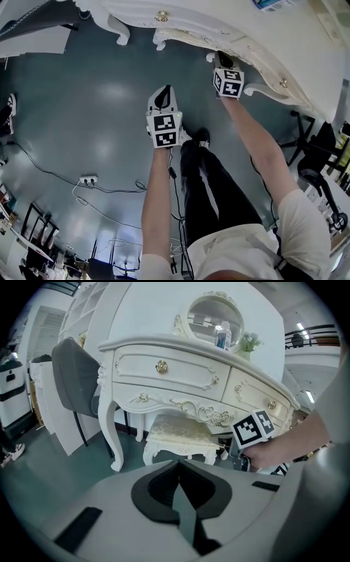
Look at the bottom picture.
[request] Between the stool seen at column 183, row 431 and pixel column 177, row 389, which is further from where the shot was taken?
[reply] The stool seen at column 183, row 431.
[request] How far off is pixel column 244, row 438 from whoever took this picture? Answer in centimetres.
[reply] 14.5 cm.
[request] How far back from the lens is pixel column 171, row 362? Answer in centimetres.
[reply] 20.7 cm.
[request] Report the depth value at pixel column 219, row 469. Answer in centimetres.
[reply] 7.4 cm.
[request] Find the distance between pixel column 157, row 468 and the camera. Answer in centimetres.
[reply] 8.1 cm.
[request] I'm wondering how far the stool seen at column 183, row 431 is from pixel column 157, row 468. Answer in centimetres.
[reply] 31.1 cm.
